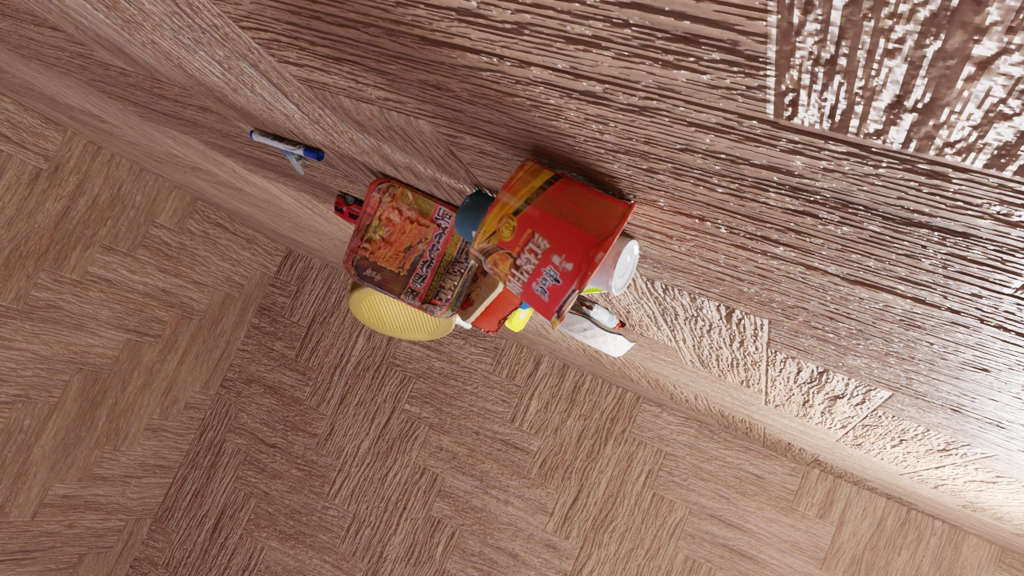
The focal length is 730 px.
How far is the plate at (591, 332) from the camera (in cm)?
141.4
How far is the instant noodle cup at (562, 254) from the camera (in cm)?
67.6
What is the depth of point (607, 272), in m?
0.805
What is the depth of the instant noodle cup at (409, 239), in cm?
107.1
